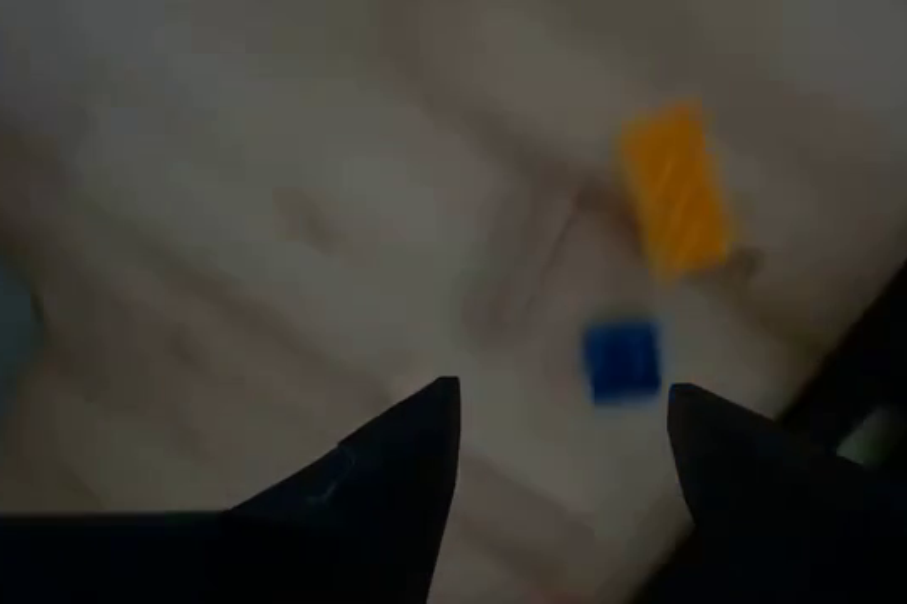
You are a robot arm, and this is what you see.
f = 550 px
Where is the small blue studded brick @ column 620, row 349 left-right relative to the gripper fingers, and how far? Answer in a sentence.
The side-to-side move that centers the gripper on the small blue studded brick @ column 620, row 349 is 3.4 cm to the right.
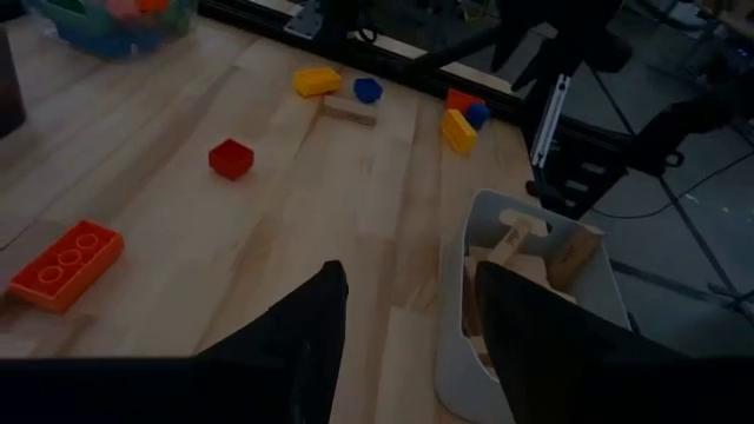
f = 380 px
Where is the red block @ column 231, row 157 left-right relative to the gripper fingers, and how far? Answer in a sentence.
The side-to-side move that centers the gripper on the red block @ column 231, row 157 is 16.1 cm to the left.
